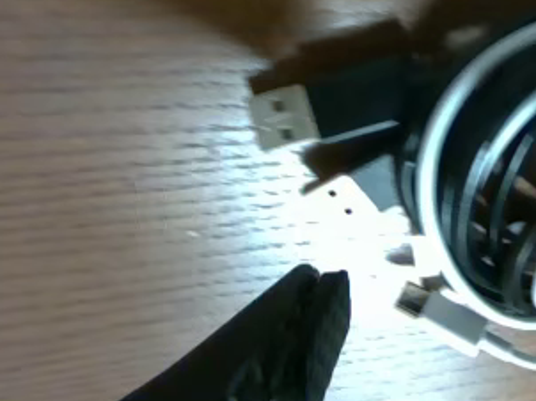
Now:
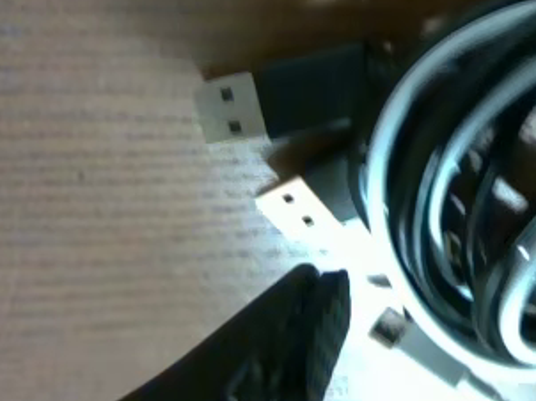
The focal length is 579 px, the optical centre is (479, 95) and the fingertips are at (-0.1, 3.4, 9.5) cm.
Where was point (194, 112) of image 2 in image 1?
[243, 121]
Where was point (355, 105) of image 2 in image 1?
[396, 110]
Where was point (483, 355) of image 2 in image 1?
[507, 314]
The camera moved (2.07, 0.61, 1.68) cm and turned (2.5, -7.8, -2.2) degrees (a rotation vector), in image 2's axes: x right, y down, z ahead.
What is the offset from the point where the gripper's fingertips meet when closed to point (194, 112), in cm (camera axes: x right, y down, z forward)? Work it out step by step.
Match in image 1: (243, 121)
Lens distortion: small
With the camera's turn undone = (243, 121) rotated by (-2.5, 7.8, 2.2) degrees = (329, 137)
Disparity in x = 329 - 194 = 135 px
Pixels from centre = 329 - 479 = -150 px
Depth = (focal length · move right - pixels from centre · move ahead) / disparity = (579 · 2.07 - (-150) · 1.68) / 135 = (1198.53 - (-252)) / 135 = 1450.53 / 135 = 10.7 cm
Right of the camera = (x - centre x) · depth / focal length = (194 - 479) · 10.7 / 579 = -5.3 cm
Down from the camera = (y - centre y) · depth / focal length = (112 - 95) · 10.7 / 579 = 0.3 cm
Offset = (right, down, depth) - fingertips = (-5.3, 0.3, 10.7) - (-0.1, 3.4, 9.5) = (-5.2, -3.1, 1.2) cm
Between the fingers? no
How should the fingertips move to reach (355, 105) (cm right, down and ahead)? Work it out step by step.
Match in image 1: (396, 110)
Lens distortion: small
With the camera's turn undone = (396, 110) rotated by (-2.5, 7.8, 2.2) degrees = (474, 133)
Disparity in x = 474 - 355 = 119 px
Pixels from centre = 474 - 479 = -5 px
Depth = (focal length · move right - pixels from centre · move ahead) / disparity = (579 · 2.07 - (-5) · 1.68) / 119 = (1198.53 - (-8.4)) / 119 = 1206.93 / 119 = 10.1 cm
Right of the camera = (x - centre x) · depth / focal length = (355 - 479) · 10.1 / 579 = -2.2 cm
Down from the camera = (y - centre y) · depth / focal length = (105 - 95) · 10.1 / 579 = 0.2 cm
Offset = (right, down, depth) - fingertips = (-2.2, 0.2, 10.1) - (-0.1, 3.4, 9.5) = (-2.1, -3.2, 0.6) cm
Between the fingers? no
